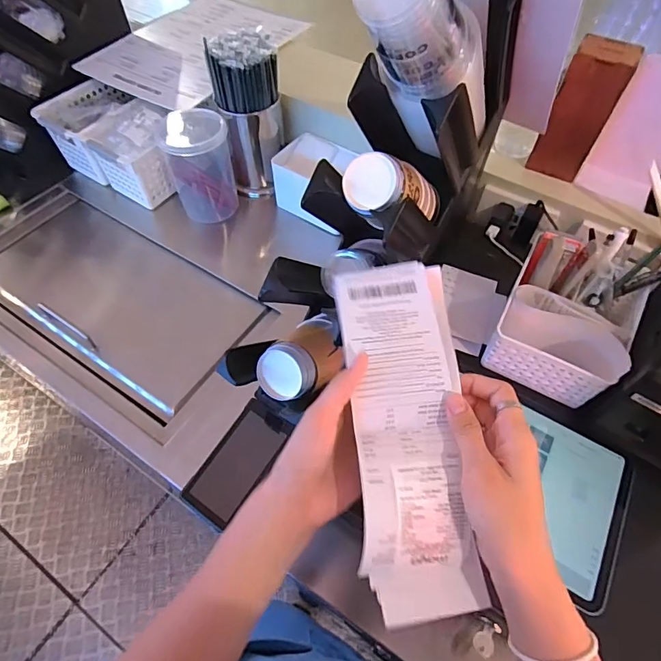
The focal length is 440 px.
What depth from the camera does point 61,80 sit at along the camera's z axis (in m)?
0.835

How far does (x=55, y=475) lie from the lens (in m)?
1.374

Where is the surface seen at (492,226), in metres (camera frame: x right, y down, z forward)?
(0.250, -0.161, 0.676)

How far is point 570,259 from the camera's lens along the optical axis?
1.632 ft

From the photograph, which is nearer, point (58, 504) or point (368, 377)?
point (368, 377)

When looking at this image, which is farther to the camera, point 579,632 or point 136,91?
point 136,91

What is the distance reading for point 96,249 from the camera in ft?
3.115

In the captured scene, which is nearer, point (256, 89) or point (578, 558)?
point (578, 558)

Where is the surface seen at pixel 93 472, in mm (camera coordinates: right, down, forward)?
(-743, 446, 1373)

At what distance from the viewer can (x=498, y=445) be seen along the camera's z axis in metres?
0.309

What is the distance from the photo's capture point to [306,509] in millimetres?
326

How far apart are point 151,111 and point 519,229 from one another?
66.0 centimetres

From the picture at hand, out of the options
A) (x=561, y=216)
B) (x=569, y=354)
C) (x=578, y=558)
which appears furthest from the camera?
(x=561, y=216)

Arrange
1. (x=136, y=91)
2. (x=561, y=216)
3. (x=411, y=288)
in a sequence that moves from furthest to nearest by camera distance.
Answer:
(x=136, y=91) → (x=561, y=216) → (x=411, y=288)

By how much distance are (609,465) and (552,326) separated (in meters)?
0.160

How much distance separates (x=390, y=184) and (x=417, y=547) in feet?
1.044

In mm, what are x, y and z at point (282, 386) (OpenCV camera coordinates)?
(-53, 61, 482)

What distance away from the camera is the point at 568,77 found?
57.3cm

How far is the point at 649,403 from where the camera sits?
0.419 m

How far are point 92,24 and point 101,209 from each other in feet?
1.119

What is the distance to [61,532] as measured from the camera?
1.289 m

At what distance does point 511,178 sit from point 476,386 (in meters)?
0.489

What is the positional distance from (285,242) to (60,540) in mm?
1085
